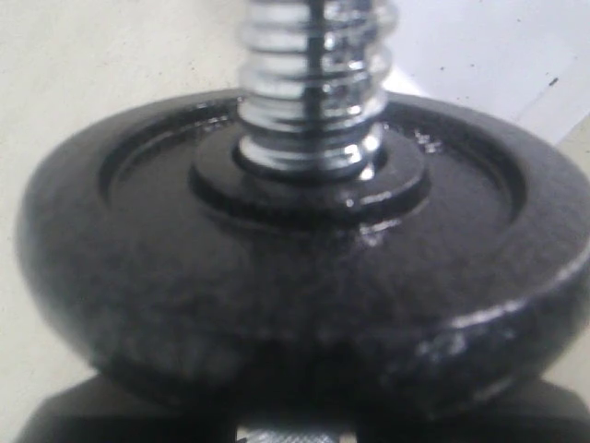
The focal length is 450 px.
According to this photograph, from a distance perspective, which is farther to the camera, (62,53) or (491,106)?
(62,53)

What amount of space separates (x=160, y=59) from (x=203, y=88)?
0.034 m

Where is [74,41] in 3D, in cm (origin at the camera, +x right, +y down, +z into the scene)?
(-13.7, -9.9, 28.6)

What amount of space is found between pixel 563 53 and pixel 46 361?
312mm

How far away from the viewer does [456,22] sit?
0.222 meters

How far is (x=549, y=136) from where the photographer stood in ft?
0.680

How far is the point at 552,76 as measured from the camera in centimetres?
20.9

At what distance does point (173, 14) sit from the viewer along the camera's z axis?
27.0cm

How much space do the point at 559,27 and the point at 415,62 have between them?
64 millimetres

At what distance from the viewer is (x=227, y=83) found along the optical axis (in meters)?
0.256

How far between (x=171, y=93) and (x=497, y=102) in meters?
0.174

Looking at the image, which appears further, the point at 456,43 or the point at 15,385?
the point at 15,385

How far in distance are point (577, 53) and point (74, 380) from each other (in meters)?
0.305

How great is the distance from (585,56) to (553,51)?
0.044 ft

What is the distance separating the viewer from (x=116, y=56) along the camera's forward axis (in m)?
0.277

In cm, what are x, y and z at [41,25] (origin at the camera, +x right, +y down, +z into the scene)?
(-16.2, -11.3, 29.4)

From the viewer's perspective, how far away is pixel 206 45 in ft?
0.858

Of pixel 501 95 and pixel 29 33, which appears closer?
pixel 501 95

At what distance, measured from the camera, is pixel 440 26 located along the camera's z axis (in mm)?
224

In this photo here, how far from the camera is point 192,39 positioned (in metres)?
0.265

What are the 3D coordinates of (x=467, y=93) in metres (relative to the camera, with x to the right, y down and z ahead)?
(0.083, -0.051, 0.218)
